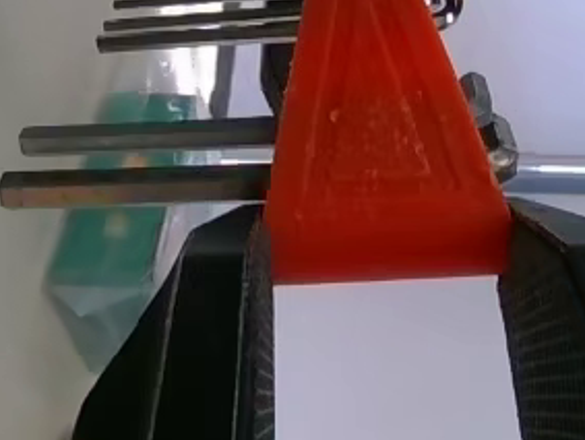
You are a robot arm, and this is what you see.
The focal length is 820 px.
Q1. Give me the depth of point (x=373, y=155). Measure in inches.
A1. Around 4.1 in.

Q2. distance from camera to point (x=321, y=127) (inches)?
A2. Around 4.3 in.

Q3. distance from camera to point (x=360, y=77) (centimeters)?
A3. Around 11.6 cm.

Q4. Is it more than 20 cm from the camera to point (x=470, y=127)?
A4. No.

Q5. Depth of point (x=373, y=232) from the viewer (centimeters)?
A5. Around 9.5 cm.

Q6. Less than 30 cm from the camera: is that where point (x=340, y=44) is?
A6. Yes.

